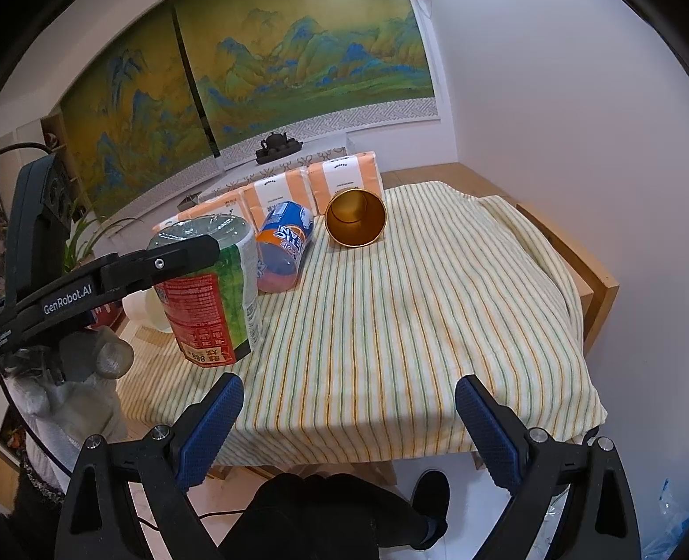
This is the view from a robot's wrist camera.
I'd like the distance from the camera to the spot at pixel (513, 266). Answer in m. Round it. 0.23 meters or so.
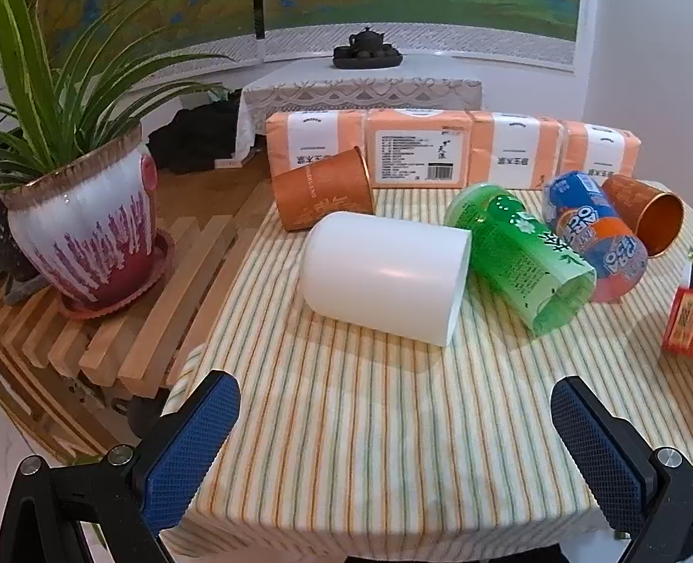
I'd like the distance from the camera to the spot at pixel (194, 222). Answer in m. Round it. 0.44 meters or so.
